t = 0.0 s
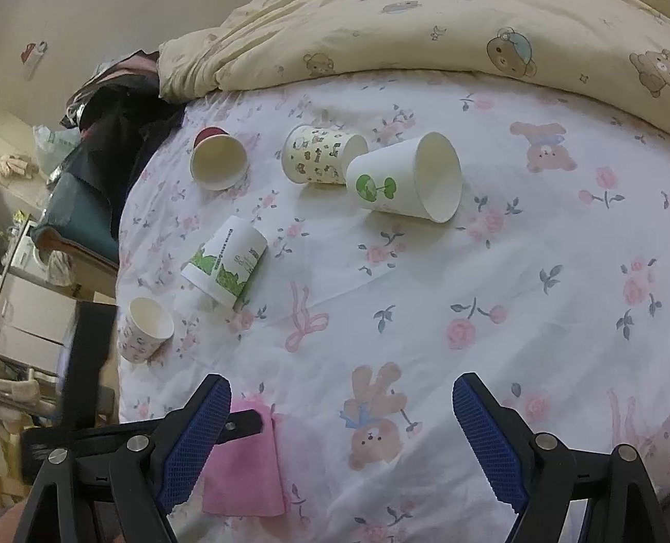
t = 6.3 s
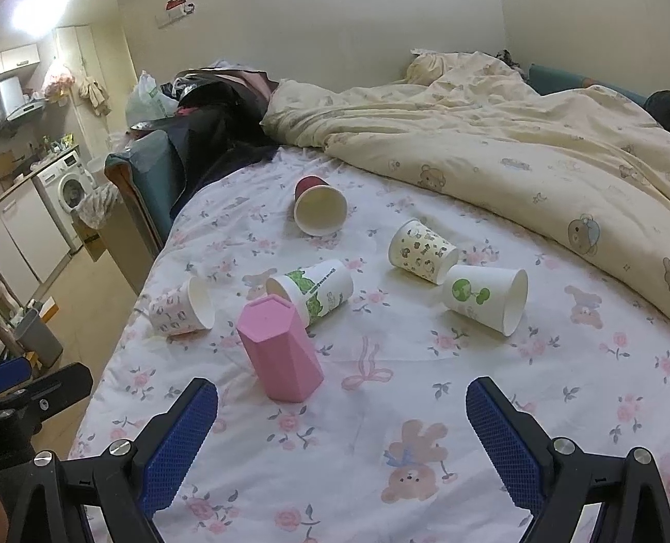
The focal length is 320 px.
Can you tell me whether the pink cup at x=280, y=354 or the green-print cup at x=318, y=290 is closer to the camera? That would be the pink cup.
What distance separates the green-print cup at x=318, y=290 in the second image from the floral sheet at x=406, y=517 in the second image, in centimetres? Around 23.7 cm.
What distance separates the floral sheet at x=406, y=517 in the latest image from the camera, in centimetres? The depth is 17.7 cm.
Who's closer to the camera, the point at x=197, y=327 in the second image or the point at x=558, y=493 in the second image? The point at x=558, y=493 in the second image is the nearer one.
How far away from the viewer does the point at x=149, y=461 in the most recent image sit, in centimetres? 6.2 cm.
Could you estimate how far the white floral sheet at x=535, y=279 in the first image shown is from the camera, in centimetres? Its depth is about 18.9 cm.
